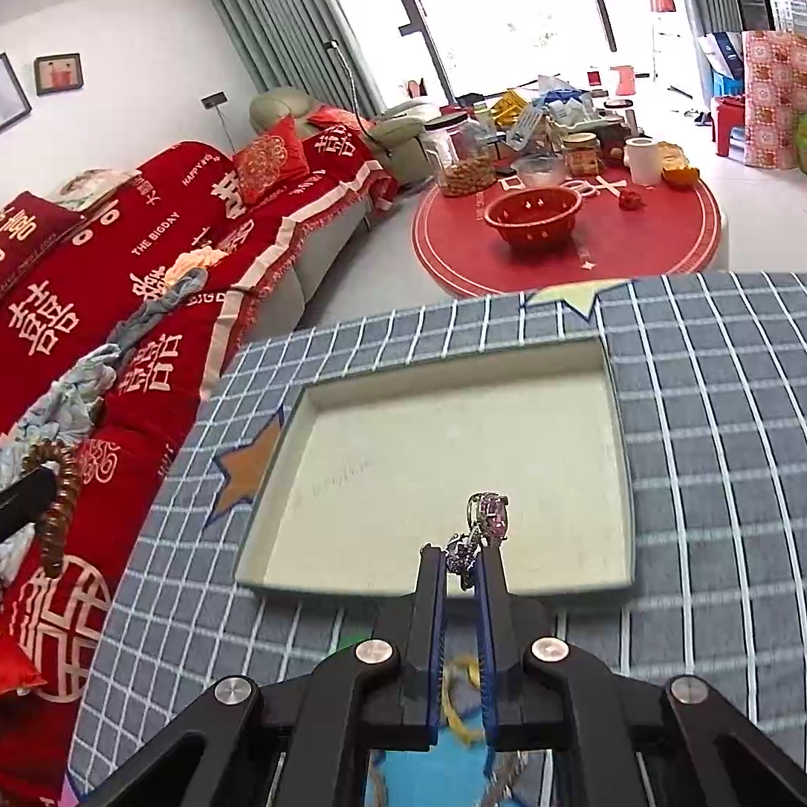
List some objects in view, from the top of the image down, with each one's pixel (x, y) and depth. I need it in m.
red cushion: [326, 116], 2.064 m
red cushion: [277, 157], 1.714 m
red plastic basket: [538, 218], 0.780 m
white shallow tray: [365, 472], 0.382 m
yellow bracelet: [466, 665], 0.261 m

